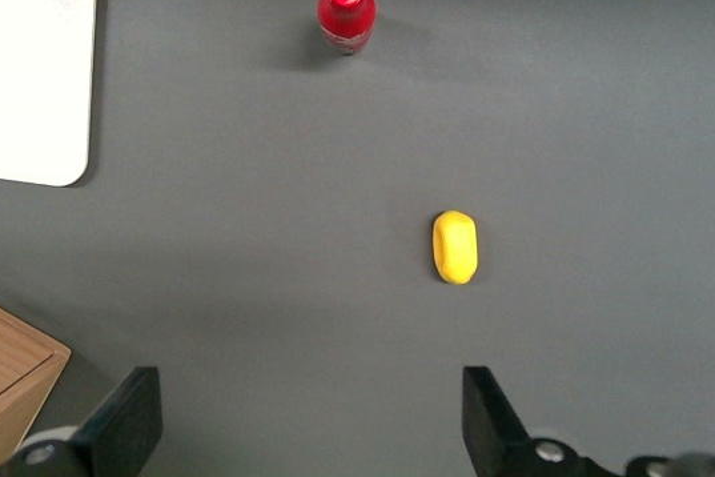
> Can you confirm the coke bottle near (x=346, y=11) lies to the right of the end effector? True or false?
True
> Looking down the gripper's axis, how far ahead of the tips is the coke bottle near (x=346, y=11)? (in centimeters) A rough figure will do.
26
